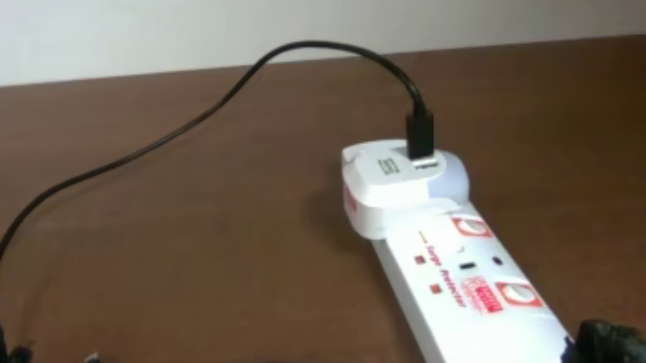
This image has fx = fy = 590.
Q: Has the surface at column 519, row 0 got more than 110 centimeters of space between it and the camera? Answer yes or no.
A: no
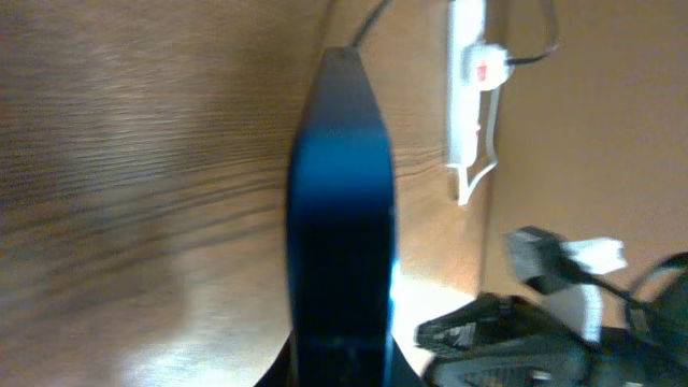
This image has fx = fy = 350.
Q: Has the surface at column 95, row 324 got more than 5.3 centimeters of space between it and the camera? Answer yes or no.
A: yes
